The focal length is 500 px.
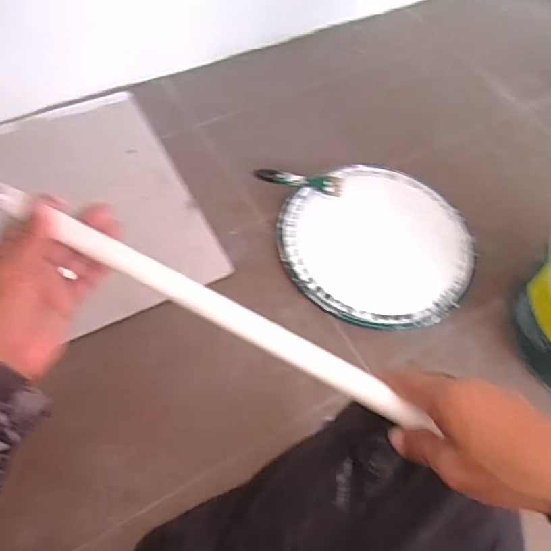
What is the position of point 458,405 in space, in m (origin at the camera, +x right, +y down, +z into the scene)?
(0.116, 0.083, 0.322)

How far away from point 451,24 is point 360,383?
3.598 ft

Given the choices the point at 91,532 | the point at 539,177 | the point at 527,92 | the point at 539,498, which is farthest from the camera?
the point at 527,92

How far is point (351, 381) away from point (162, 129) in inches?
30.08

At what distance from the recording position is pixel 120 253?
383 mm

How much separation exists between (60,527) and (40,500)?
0.040 meters

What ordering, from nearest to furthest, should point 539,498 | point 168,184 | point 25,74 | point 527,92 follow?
point 539,498 < point 168,184 < point 527,92 < point 25,74

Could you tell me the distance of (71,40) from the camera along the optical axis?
4.885 feet

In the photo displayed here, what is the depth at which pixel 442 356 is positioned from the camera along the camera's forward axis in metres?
0.739

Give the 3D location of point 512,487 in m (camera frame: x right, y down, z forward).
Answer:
(0.139, 0.124, 0.296)

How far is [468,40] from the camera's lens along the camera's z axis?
1149 mm

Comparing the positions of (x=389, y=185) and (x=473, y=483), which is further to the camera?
(x=389, y=185)

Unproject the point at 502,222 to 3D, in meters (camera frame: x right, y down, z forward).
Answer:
(0.411, -0.096, 0.913)

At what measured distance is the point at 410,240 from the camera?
83.1 cm

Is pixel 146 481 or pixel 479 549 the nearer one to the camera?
pixel 479 549

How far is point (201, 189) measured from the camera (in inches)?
34.18

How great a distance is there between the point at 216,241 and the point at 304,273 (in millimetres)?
150

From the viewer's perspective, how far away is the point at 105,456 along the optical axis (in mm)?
623

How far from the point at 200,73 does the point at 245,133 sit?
0.155 meters

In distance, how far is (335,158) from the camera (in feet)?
3.164

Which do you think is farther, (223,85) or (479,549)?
(223,85)

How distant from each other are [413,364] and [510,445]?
445 millimetres

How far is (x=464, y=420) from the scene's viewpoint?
0.314m
